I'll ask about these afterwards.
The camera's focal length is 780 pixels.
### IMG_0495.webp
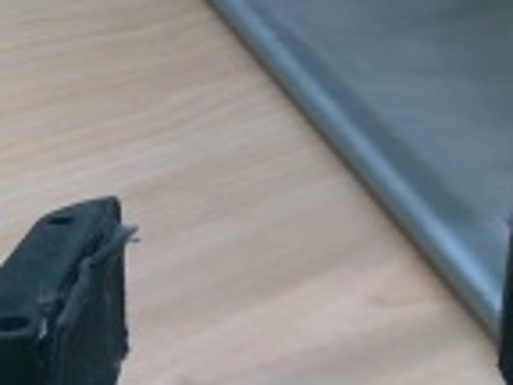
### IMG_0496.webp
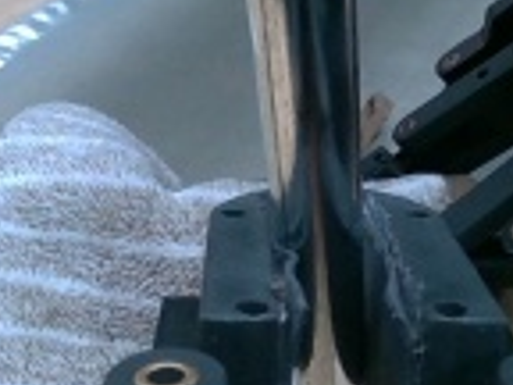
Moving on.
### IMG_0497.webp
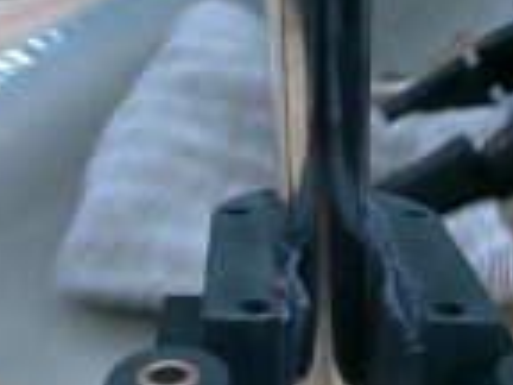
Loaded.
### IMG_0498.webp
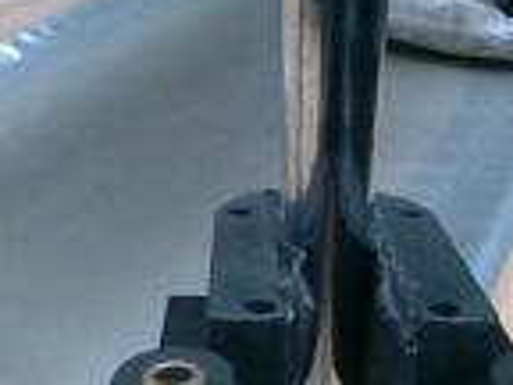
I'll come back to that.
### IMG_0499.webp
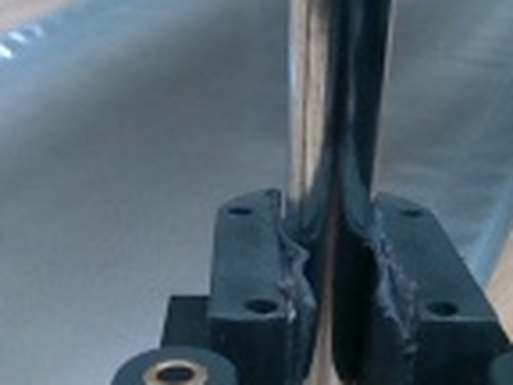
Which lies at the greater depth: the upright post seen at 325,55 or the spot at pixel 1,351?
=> The spot at pixel 1,351 is the farther one.
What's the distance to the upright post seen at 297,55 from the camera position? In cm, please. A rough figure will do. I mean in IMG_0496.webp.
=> Its depth is about 8 cm.
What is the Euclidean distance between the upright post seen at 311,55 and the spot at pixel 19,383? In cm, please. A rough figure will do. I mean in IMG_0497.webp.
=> Estimated: 16 cm.
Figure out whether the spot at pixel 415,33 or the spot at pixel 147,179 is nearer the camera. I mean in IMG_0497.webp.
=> The spot at pixel 147,179 is in front.
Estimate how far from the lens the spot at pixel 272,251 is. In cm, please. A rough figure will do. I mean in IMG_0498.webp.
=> I'd estimate 9 cm.
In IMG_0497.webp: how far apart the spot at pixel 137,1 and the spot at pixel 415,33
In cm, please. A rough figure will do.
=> It's about 17 cm.
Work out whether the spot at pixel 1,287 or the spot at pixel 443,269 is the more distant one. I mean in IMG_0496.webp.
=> The spot at pixel 1,287.
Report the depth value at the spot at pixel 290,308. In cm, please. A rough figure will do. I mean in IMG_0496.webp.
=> The spot at pixel 290,308 sits about 8 cm away.
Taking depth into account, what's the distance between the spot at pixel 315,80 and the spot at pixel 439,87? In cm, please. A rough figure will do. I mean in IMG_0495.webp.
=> My estimate is 5 cm.
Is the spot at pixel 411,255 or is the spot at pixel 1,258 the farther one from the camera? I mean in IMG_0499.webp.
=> The more distant is the spot at pixel 1,258.
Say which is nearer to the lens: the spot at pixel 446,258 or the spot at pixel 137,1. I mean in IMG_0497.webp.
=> Pretty sure it's the spot at pixel 446,258.
